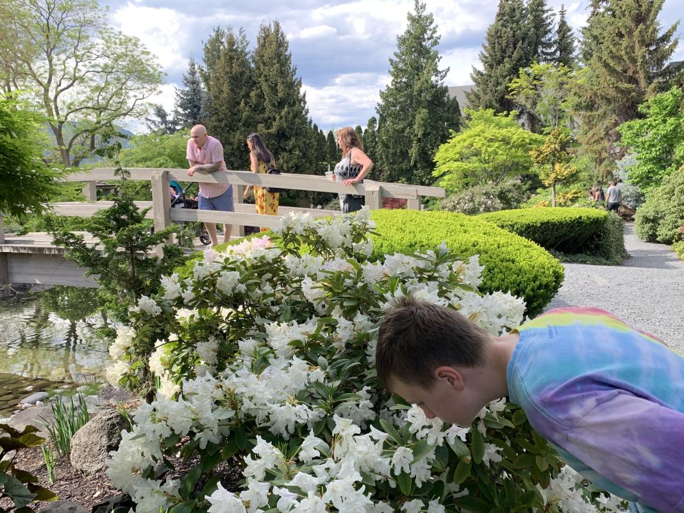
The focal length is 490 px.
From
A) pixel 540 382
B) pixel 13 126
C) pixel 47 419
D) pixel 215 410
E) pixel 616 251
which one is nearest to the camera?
pixel 540 382

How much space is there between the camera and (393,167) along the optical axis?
81.5 feet

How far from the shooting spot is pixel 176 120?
31.5m

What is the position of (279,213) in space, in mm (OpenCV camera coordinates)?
(-1107, -760, 8788)

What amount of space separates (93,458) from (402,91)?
2524cm

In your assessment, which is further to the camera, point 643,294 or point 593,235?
point 593,235

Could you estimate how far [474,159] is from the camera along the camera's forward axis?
1934 cm

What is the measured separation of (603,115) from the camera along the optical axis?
24.0m

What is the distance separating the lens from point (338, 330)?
5.84 feet

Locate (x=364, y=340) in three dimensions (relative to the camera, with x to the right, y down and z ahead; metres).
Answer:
(0.08, 0.30, 1.75)

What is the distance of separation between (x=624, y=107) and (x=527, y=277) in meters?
24.2

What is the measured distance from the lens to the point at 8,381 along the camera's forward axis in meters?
6.11

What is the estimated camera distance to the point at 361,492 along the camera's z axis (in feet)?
3.43

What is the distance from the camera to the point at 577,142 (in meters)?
27.2

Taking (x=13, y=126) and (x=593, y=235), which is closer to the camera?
(x=13, y=126)

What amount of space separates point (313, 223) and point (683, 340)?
4.09 metres

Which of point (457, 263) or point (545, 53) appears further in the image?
point (545, 53)

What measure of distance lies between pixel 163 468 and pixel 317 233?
1.35m

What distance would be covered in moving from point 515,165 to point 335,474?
66.9 ft

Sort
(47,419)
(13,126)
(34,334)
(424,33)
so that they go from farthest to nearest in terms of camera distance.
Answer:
(424,33), (34,334), (47,419), (13,126)

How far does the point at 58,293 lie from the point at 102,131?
10712 millimetres

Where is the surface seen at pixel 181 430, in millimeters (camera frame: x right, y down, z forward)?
(-460, 498, 1413)

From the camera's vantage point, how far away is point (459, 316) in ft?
4.21
